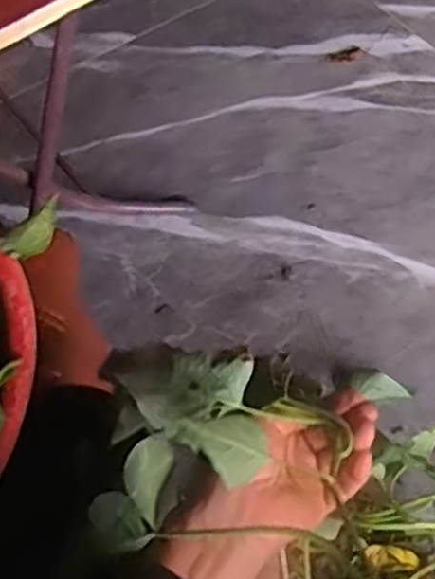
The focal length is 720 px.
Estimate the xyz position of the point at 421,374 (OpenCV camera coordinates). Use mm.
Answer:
(251, 104, 887)

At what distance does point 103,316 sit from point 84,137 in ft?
0.935

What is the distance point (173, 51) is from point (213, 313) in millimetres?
471

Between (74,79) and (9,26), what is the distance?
0.496 meters

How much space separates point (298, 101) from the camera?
1115 millimetres

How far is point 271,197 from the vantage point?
1.035m

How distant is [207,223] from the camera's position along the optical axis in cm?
101.3

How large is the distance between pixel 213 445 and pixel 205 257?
0.630 metres

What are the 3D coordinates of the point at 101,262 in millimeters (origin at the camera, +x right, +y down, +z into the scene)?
(-153, -37, 968)

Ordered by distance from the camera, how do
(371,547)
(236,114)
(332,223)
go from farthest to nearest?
(236,114) → (332,223) → (371,547)

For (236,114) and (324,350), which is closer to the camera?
(324,350)

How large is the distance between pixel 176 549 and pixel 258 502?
0.158 feet

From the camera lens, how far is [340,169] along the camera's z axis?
1.047 meters

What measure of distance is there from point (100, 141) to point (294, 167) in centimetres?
29.1

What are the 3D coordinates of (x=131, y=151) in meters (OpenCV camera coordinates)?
(-0.128, -0.207, 1.068)

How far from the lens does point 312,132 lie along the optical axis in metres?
1.079

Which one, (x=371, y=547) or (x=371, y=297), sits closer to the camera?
(x=371, y=547)

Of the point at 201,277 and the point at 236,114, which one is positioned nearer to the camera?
the point at 201,277

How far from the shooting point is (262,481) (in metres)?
0.403

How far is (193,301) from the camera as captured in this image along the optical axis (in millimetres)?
973

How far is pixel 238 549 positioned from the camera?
384 millimetres

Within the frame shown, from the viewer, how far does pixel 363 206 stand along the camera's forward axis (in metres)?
1.022

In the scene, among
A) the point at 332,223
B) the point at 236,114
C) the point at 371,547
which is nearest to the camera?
the point at 371,547
